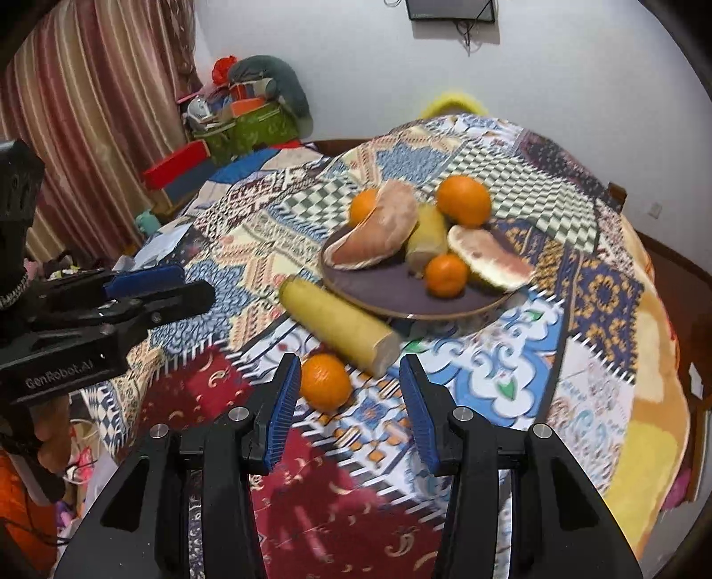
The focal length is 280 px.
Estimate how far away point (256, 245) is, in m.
0.307
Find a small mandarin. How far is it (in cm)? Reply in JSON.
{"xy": [446, 275], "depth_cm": 19.9}
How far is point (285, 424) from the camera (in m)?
0.085
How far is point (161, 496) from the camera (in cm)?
4.1
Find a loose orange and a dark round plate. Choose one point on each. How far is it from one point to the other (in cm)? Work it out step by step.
Loose orange: pixel (325, 381), depth ≈ 16.1 cm
Dark round plate: pixel (378, 294), depth ≈ 22.6 cm
Gap in the image plane ≈ 6.5 cm
Depth gap = 22.6 - 16.1 = 6.5 cm
Distance = √(gap in the image plane² + depth gap²) = √(6.5² + 6.5²) = 9.2 cm
